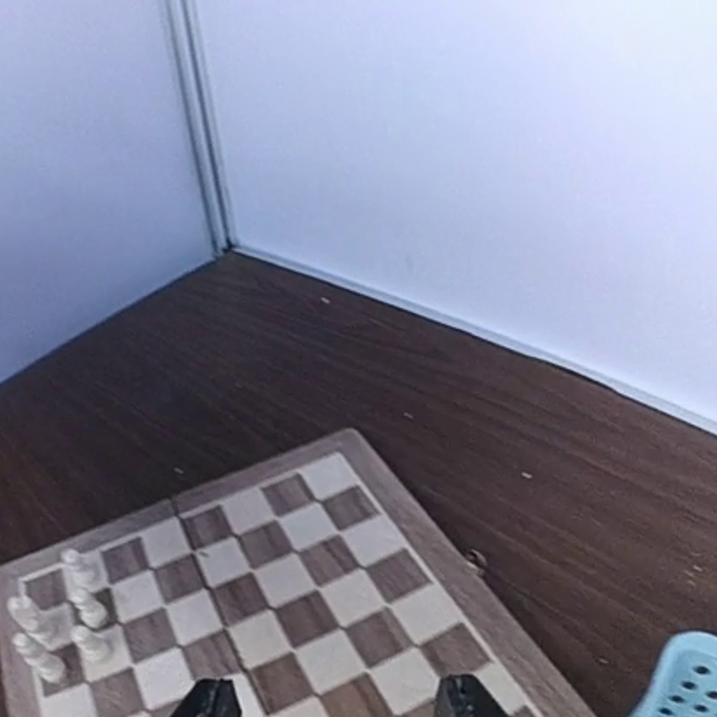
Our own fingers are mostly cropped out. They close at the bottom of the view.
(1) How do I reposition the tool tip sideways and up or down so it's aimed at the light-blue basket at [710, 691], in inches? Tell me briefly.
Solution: 7 inches right and 5 inches down.
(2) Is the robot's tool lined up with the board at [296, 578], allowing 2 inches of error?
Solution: no
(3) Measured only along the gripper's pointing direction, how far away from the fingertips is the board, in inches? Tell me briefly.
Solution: About 8 inches, forward only.
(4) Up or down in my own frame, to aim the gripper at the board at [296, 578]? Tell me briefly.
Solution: The gripper should go down.
